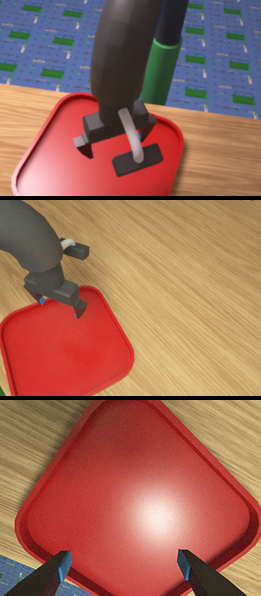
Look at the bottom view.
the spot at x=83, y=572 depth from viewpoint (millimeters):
277
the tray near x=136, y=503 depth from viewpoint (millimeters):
230
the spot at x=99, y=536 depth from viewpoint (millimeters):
250
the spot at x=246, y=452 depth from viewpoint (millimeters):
206
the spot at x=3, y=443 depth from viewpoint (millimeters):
208
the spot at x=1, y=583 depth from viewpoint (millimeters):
1444
